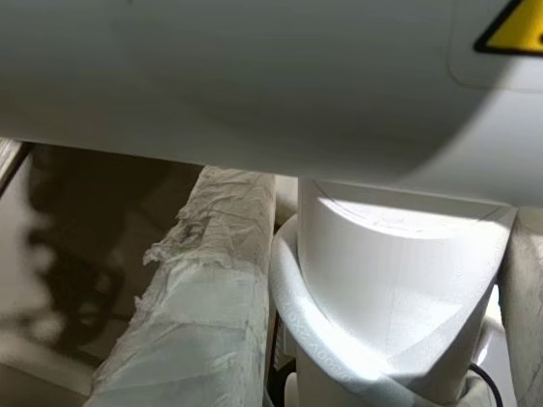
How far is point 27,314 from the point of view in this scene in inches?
27.34

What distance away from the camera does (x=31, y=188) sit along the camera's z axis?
68.5cm

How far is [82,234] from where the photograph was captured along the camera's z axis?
0.705 m

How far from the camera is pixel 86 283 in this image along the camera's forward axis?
712 mm

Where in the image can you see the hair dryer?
(383, 36)

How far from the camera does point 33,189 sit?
0.685m
